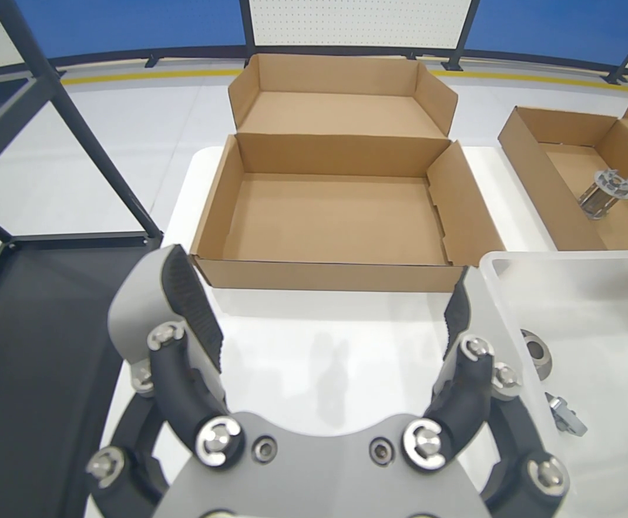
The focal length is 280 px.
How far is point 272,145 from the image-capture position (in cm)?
40.1

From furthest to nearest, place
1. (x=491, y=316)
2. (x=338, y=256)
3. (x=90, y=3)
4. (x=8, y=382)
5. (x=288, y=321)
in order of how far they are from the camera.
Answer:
(x=90, y=3)
(x=8, y=382)
(x=338, y=256)
(x=288, y=321)
(x=491, y=316)

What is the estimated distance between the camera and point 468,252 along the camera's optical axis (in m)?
0.332

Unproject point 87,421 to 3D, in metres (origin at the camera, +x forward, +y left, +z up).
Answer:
(0.387, 0.333, -0.241)

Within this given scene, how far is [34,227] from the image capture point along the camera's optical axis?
1138 mm

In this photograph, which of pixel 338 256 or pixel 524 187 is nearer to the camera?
pixel 338 256

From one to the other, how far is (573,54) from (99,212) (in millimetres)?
3003

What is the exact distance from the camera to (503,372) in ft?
0.259

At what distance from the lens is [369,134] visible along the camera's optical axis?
1.297 ft

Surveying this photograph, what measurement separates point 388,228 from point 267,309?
7.73 inches

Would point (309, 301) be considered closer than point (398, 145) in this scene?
Yes

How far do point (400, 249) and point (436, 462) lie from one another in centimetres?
32.8

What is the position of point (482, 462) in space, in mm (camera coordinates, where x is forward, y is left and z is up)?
(245, -152, -183)

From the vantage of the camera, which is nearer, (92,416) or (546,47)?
(92,416)

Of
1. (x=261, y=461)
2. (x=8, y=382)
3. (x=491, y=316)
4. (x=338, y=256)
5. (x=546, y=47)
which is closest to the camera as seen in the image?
(x=261, y=461)

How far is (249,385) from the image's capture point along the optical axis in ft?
0.899

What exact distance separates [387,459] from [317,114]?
0.495m

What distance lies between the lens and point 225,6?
145.0 centimetres

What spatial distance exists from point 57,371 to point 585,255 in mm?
723

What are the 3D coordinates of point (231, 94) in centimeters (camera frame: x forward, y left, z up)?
(37.9, 11.4, 22.8)

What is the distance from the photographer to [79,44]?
1.505 metres

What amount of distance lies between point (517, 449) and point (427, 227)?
1.153ft

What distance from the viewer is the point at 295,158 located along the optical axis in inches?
16.56
